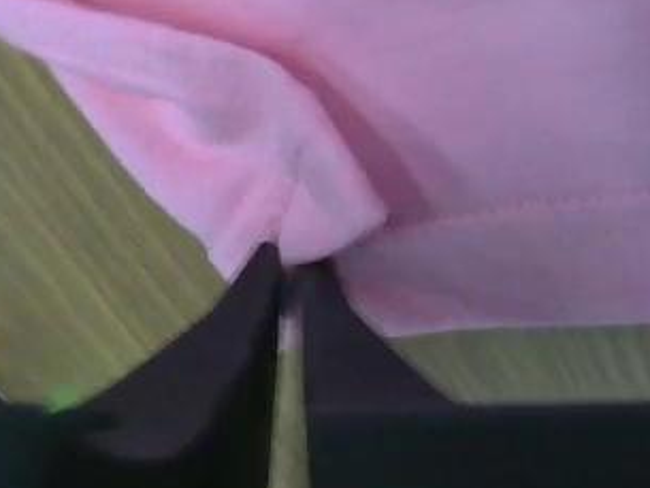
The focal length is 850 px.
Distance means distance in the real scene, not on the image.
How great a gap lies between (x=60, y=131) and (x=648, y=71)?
0.110 m

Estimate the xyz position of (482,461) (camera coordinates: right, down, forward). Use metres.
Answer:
(0.006, 0.009, 0.034)

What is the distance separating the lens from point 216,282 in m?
0.125

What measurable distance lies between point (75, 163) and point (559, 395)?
102 millimetres

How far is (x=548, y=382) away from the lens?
0.498 feet

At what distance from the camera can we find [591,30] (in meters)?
0.110

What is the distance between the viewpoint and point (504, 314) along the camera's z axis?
0.144m

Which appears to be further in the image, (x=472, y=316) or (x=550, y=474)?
(x=472, y=316)

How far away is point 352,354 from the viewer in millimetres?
97

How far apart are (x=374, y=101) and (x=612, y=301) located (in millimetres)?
49

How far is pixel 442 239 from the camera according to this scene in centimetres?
14.0

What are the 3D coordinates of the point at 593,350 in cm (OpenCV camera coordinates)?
(4.4, 1.7, 14.2)

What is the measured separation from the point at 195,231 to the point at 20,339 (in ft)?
0.281

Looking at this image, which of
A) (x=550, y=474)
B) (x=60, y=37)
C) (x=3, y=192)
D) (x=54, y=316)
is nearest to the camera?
(x=550, y=474)

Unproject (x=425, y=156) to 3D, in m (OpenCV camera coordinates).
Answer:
(0.016, -0.014, 0.132)

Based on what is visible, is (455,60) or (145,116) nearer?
(455,60)

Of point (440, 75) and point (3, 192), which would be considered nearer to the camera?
point (440, 75)

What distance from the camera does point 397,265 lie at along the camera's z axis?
14.6 centimetres

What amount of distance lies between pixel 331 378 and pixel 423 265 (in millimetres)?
60

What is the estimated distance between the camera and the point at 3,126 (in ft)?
0.562

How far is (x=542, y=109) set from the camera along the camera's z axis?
11.9 cm

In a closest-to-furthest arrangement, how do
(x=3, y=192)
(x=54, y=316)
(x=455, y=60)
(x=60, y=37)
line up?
(x=455, y=60) < (x=60, y=37) < (x=3, y=192) < (x=54, y=316)

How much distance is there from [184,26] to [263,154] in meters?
0.025
